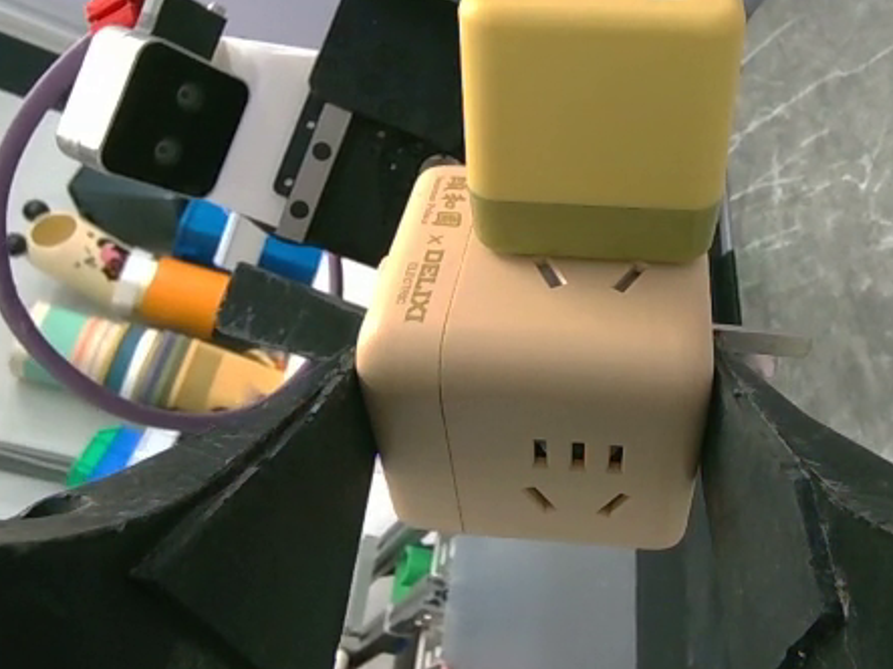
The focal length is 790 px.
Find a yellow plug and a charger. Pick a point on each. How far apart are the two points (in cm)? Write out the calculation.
Yellow plug: at (601, 53), depth ≈ 10.7 cm
Charger: at (539, 385), depth ≈ 12.3 cm
Offset in the image plane ≈ 4.8 cm
Depth offset = 12.3 − 10.7 = 1.6 cm
Distance = √(offset in the image plane² + depth offset²) = √(4.8² + 1.6²) = 5.1 cm
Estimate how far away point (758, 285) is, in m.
0.519
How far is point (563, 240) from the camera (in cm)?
13.1
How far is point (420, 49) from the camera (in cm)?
24.7
